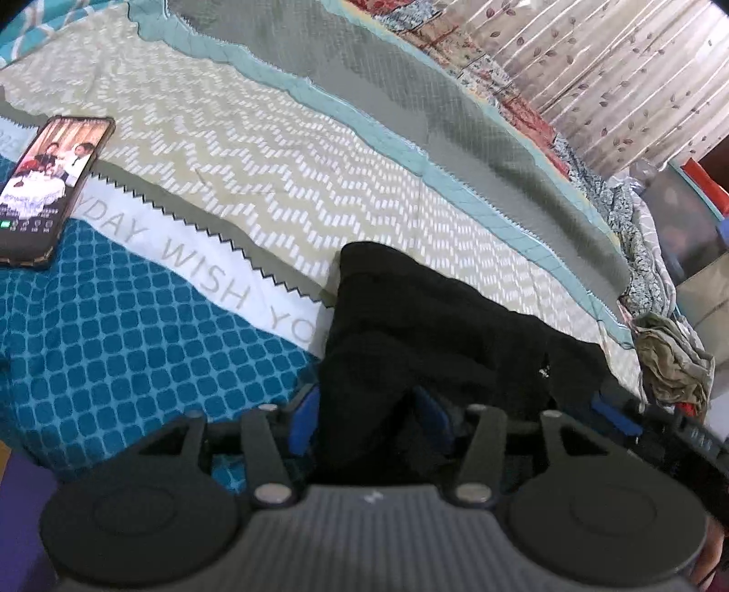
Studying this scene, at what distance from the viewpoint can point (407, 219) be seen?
367 mm

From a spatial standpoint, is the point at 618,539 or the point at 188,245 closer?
the point at 618,539

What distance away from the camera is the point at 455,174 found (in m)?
0.528

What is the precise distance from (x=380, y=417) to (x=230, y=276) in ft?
0.409

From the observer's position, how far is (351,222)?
301 millimetres

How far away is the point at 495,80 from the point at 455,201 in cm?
70.0

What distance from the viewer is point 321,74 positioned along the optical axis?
1.498 ft

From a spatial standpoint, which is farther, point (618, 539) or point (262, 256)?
point (262, 256)

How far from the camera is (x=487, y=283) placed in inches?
15.65

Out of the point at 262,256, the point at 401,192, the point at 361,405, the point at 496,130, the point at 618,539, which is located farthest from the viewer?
the point at 496,130

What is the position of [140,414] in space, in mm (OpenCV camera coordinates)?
(-110, 48, 130)

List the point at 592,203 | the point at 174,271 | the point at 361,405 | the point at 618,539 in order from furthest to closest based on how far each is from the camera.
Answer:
the point at 592,203
the point at 174,271
the point at 361,405
the point at 618,539

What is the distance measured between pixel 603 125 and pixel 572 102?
18.4 cm

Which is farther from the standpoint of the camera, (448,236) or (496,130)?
(496,130)

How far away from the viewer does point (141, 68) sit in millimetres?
260

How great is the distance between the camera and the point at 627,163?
112.9 cm

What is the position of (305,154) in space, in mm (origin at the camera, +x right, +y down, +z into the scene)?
(-67, -162, 317)

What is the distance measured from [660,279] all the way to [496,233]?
802 mm

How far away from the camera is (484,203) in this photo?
1.727 ft

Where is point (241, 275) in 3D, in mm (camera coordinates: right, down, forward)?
(-82, -24, 203)

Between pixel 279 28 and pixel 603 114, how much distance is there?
1343 millimetres

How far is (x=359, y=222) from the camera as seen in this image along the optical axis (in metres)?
0.309

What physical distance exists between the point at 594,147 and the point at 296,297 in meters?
1.594
